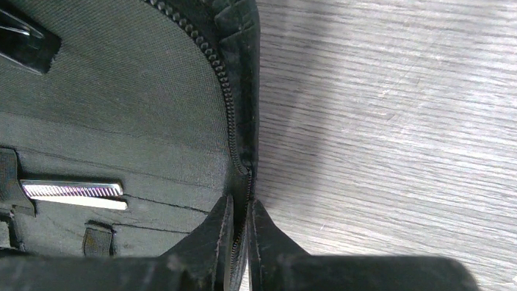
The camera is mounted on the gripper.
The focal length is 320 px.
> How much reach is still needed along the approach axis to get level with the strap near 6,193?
1.6 cm
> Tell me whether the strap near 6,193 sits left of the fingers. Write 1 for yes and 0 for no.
1
